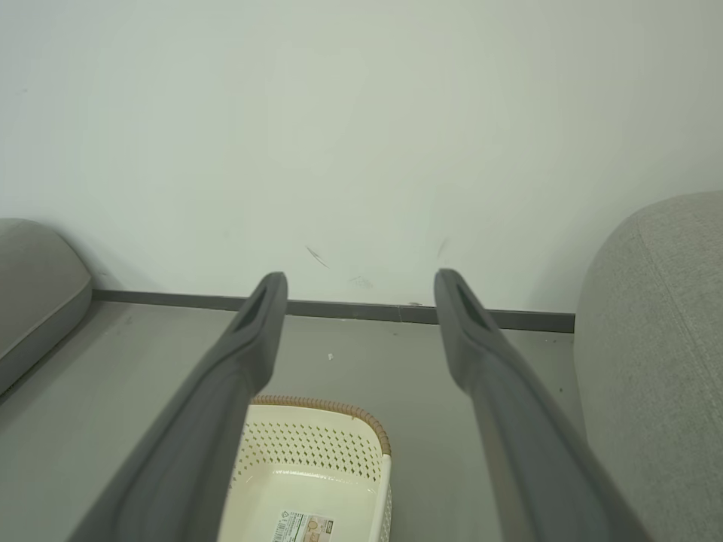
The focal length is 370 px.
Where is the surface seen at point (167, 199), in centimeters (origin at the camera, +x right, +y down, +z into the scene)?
(-40.1, -14.8, 74.6)

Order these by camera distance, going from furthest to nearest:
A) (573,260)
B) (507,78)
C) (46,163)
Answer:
(46,163), (573,260), (507,78)

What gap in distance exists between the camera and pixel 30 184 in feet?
2.789

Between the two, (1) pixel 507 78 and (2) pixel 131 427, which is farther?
(2) pixel 131 427

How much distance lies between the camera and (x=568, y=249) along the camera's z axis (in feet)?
1.840

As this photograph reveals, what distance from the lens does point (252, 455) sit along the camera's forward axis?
0.557 m

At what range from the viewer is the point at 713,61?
0.378m

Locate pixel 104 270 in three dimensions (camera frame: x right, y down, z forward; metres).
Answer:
(-0.719, -0.001, 0.994)

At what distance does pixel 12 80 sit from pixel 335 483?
0.944 m

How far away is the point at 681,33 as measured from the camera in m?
0.372

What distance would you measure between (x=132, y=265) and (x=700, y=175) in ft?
3.658

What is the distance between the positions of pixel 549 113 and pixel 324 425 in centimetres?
48.3

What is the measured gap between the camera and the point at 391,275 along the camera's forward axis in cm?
69.5

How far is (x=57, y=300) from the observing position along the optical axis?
0.895m

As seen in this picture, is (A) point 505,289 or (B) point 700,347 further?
(A) point 505,289

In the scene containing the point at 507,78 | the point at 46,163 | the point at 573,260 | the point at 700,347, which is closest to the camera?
the point at 700,347

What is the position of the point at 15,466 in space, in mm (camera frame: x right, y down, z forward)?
(-668, 380, 659)

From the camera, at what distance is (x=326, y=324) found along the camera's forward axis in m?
0.812

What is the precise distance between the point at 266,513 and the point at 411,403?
0.272 m

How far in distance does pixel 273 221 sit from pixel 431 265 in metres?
0.303

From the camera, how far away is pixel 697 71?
387 millimetres

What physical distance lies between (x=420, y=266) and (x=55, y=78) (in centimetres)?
74.5

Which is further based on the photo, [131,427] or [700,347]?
[131,427]
